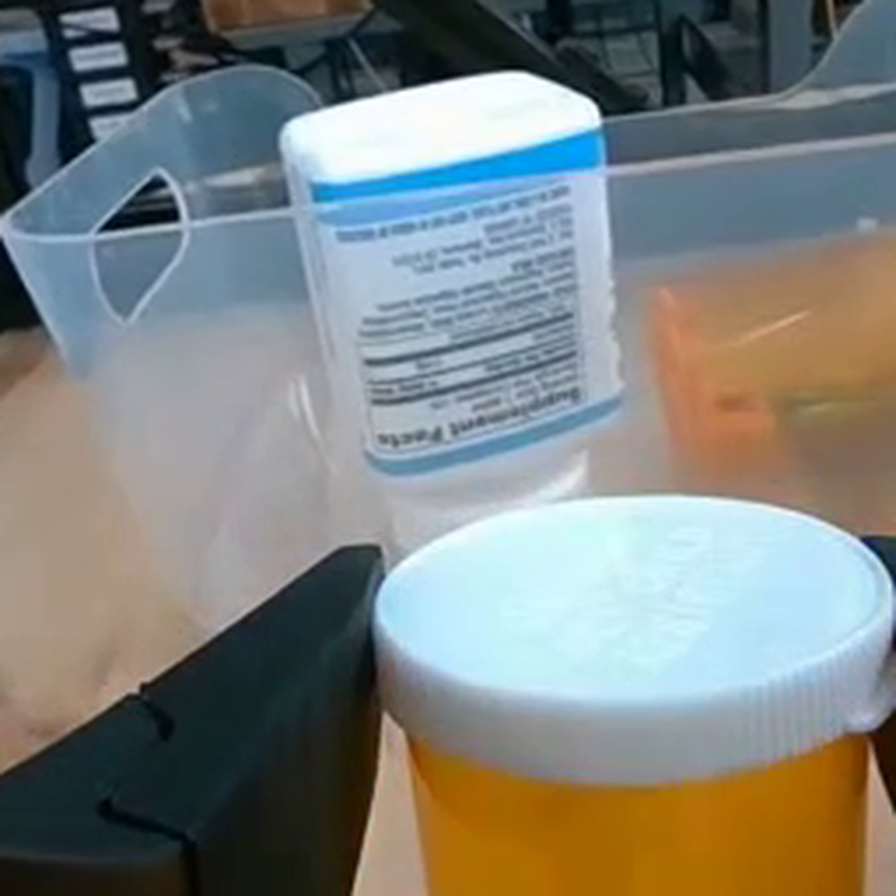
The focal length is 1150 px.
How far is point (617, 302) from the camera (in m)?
0.188
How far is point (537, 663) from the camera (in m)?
0.085
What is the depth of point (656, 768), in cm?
8.0
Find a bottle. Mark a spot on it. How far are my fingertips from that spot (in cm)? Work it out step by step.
Where the fingertips would meet: at (646, 612), depth ≈ 10.9 cm
Bottle: at (446, 173), depth ≈ 17.0 cm
Ahead = object depth - fingertip depth = 17.0 - 10.9 = 6.1 cm
Right of the fingertips ≈ -2.4 cm
Down from the fingertips ≈ -5.5 cm
Straight-line distance = √(ahead² + right² + down²) = √(6.1² + (-2.4)² + (-5.5)²) = 8.6 cm
